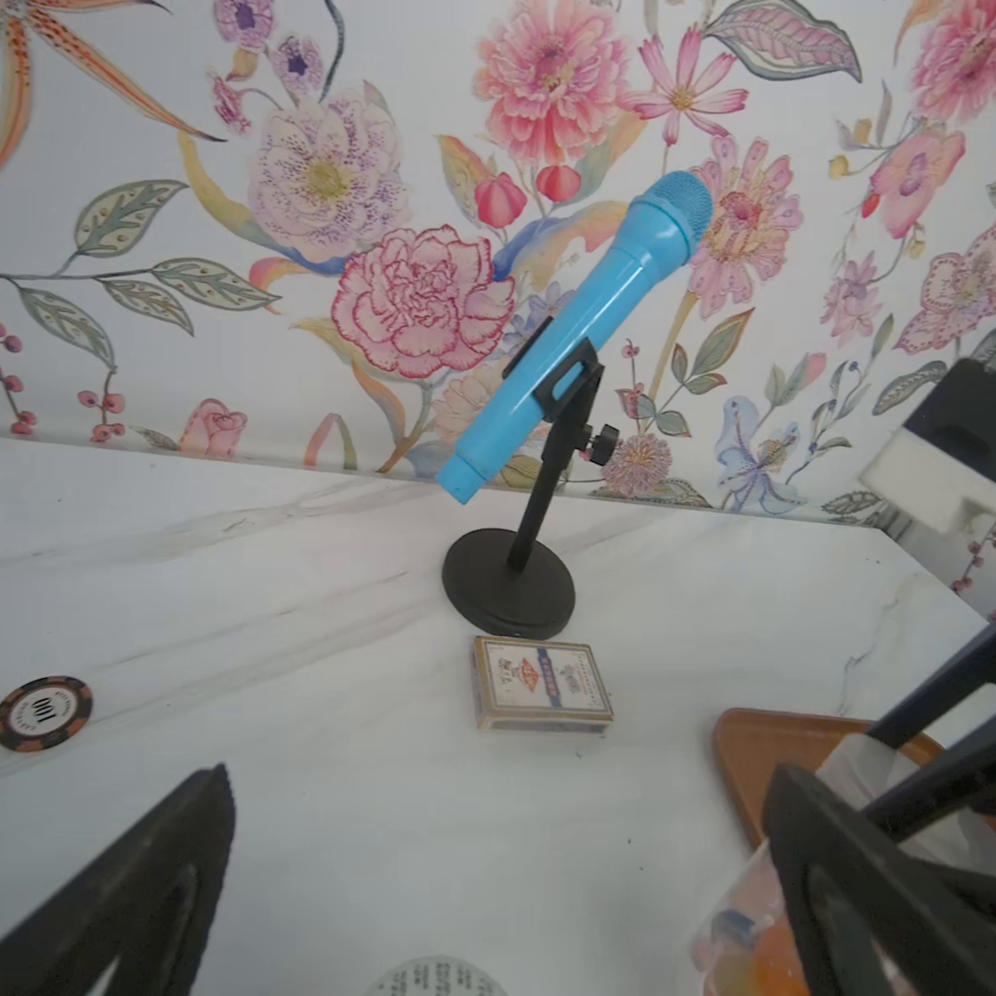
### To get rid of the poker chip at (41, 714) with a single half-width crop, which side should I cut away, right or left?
left

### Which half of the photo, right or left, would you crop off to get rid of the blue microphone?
right

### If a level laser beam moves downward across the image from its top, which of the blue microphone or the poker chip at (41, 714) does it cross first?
the blue microphone

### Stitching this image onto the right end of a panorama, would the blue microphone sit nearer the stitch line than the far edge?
no

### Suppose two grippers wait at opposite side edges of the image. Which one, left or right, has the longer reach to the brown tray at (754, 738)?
left

